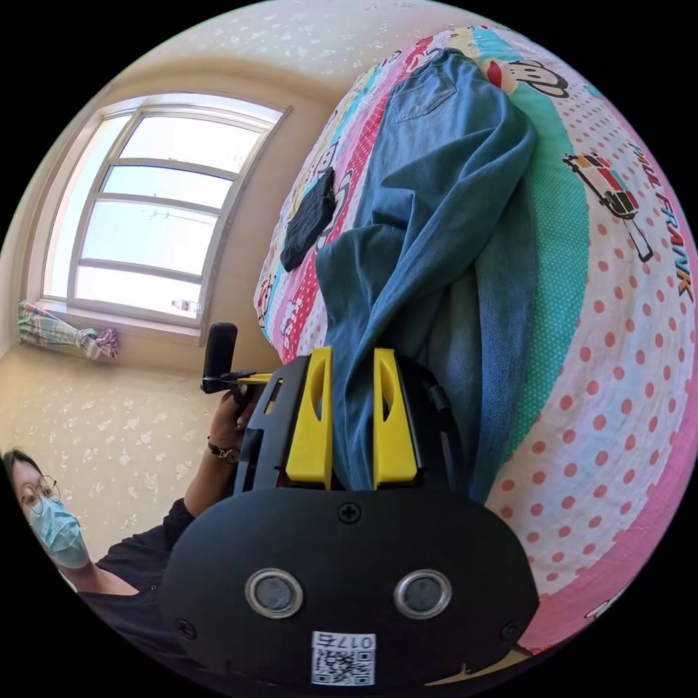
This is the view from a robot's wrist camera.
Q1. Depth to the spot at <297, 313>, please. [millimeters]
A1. 366 mm

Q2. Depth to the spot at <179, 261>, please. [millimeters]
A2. 1022 mm

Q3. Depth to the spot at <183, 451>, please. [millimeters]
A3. 685 mm

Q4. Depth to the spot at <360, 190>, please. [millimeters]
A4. 264 mm

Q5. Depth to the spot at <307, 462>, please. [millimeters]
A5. 63 mm

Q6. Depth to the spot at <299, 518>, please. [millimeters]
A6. 42 mm

